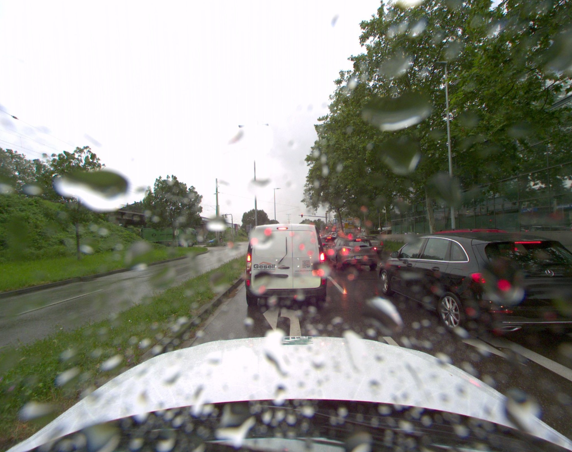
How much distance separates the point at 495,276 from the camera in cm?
358

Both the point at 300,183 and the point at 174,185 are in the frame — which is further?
the point at 174,185

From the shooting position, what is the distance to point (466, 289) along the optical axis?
3813 millimetres

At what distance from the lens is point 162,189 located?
31.3 meters

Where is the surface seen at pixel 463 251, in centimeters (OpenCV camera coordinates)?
(270, 39, 413)

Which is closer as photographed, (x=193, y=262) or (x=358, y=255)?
(x=358, y=255)

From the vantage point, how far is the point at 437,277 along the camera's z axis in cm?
431

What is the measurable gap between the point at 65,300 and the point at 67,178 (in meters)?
11.6

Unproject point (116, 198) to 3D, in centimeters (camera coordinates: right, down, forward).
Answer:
(-1205, -192, 1956)

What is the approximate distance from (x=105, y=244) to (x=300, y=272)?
26.5 metres

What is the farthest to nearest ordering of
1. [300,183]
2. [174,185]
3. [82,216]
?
[174,185] → [82,216] → [300,183]

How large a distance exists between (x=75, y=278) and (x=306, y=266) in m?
12.0

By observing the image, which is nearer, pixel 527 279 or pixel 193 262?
pixel 527 279

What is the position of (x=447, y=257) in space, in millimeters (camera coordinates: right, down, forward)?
(2657, 513, 4462)

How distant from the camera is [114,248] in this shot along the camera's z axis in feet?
83.1

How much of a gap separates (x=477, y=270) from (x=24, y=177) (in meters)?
91.0

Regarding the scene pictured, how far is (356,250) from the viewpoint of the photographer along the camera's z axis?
37.3ft

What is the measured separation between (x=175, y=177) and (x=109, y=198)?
13.0 m

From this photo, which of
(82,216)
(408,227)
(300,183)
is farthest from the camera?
(408,227)

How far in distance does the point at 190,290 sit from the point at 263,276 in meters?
2.16

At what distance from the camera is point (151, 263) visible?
1884cm

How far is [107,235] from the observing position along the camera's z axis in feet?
95.6

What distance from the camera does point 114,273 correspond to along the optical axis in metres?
14.9
